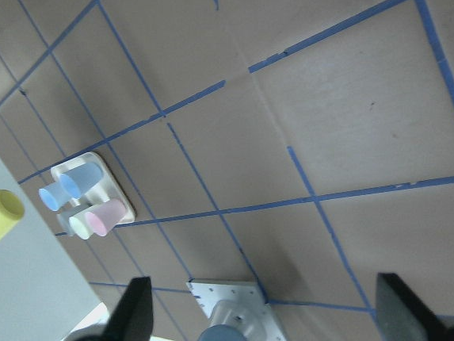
Exceeds 4 inches in width: the blue cup at (x=82, y=178)? No
Checking: how far is the blue cup at (x=82, y=178) from my camera right now? 36.6 inches
